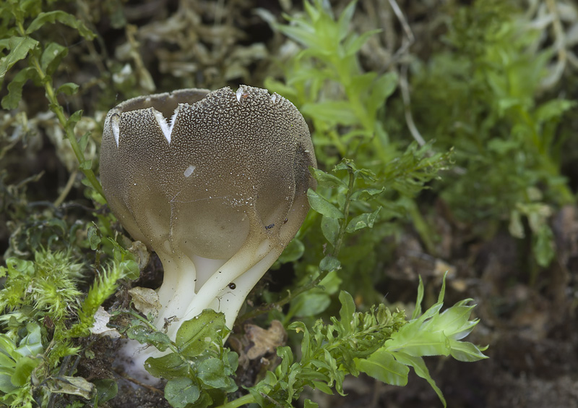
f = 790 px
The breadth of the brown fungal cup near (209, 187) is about 0.029m.
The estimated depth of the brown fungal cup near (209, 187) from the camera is 0.109m.
